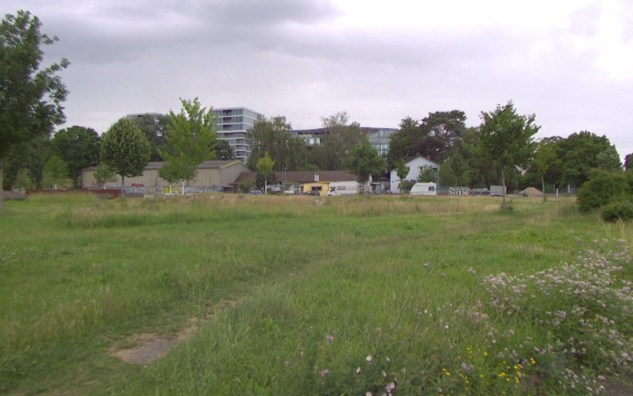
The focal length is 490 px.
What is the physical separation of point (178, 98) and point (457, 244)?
24876 mm

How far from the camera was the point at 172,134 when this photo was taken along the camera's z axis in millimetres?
30437

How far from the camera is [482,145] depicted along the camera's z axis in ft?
80.2

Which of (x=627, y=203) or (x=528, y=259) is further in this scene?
(x=627, y=203)

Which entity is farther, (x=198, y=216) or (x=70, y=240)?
(x=198, y=216)

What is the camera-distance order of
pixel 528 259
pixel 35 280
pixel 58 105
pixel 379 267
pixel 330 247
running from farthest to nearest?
pixel 58 105 > pixel 330 247 > pixel 528 259 > pixel 379 267 > pixel 35 280

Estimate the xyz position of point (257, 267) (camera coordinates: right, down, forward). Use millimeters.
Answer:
(-973, 1101, 8036)

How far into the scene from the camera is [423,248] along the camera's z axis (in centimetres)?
1008

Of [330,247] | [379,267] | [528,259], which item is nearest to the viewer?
[379,267]

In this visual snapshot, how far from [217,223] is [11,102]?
10888 mm

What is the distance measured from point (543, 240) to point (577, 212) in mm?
10260

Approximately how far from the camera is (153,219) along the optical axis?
17344 mm

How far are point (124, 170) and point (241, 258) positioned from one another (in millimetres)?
38389

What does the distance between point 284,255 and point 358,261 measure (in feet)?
4.77

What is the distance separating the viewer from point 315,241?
11025mm

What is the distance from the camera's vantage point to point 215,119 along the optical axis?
3135 centimetres

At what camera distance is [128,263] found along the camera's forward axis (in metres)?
8.05

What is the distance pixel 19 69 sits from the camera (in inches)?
825

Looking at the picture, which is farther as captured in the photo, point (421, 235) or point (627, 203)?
point (627, 203)

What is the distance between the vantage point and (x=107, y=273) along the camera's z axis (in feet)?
22.6

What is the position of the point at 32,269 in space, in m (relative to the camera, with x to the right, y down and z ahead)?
(-4.54, 1.09, 7.61)

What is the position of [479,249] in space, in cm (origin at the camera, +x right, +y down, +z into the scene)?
(327, 99, 990)

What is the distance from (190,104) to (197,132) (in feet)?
6.85
